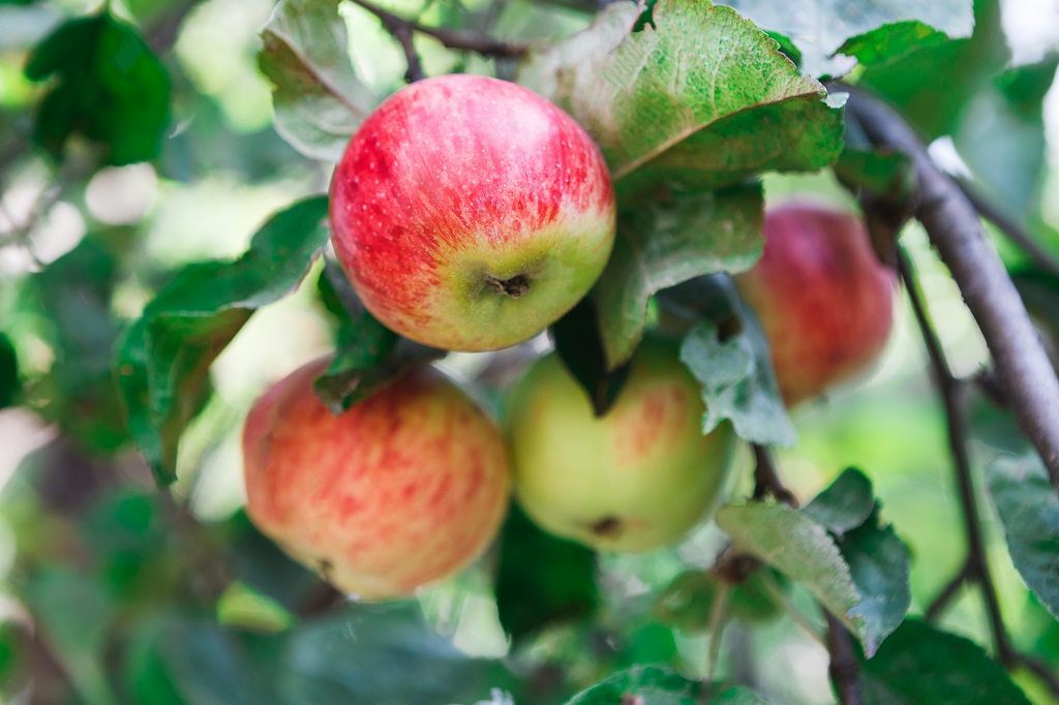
Hey, which is nearer the camera, point column 303, row 425 or the ripening apple located at column 471, row 213? the ripening apple located at column 471, row 213
Find the depth of the green leaf located at column 206, row 327. 36.4 cm
Depth reading at point column 1011, row 483? 35.5 cm
I want to know how far point column 595, row 232 is from the camera. 34.0 cm
How far does the camera sit from point column 592, row 218? 33.8 cm
Could you tell me how far apart the ripening apple located at column 471, row 213 and the green leaf located at column 206, row 327 really are? 8.6 cm
